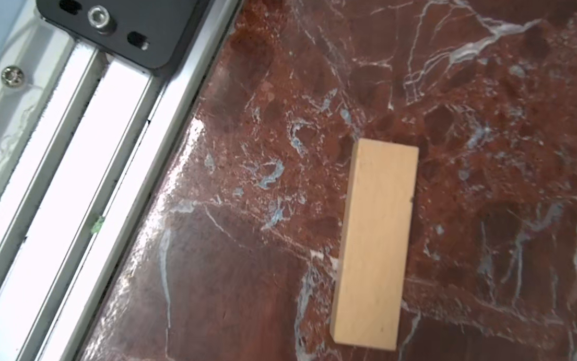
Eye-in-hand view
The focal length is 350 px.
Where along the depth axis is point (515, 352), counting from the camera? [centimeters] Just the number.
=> 17.4
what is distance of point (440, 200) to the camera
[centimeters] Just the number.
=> 18.0
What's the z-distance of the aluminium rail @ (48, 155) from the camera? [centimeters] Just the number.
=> 17.3
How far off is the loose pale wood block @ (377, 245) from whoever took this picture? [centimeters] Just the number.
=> 16.3
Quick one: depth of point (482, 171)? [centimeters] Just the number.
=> 18.2
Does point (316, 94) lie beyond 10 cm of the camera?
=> yes
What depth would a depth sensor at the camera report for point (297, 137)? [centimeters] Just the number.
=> 18.1
